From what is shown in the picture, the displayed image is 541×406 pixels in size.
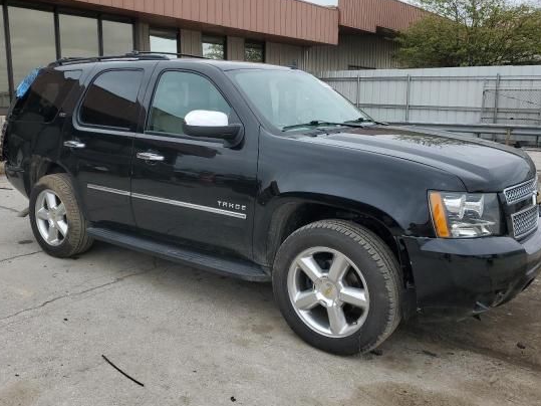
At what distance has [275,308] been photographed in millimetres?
3929

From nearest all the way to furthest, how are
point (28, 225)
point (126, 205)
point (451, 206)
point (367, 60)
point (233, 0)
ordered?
point (451, 206) < point (126, 205) < point (28, 225) < point (233, 0) < point (367, 60)

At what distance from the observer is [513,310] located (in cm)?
393

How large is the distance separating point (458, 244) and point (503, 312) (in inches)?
56.0

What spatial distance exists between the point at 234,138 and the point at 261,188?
40 cm

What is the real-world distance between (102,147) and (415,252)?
2683mm

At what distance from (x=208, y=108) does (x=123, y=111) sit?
0.86m

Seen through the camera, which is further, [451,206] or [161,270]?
[161,270]

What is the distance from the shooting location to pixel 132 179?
4.08 metres

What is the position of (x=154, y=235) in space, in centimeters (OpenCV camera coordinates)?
(-91, 26, 414)

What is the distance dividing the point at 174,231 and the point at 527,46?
2263 cm

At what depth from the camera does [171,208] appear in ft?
12.7

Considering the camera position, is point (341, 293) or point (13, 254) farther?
point (13, 254)

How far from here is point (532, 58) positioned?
22989mm

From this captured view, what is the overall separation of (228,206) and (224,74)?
96 centimetres

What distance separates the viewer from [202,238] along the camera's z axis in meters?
3.77

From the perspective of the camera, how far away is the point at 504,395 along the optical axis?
284 centimetres

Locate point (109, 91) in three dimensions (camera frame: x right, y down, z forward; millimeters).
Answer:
(-1358, -937, 4415)

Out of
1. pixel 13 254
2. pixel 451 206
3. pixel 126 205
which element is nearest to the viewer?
pixel 451 206

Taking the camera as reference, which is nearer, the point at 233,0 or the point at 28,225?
the point at 28,225

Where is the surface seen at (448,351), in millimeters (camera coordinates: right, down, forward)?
(1103, 918, 3317)

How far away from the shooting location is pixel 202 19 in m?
13.0

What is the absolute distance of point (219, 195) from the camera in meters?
3.58
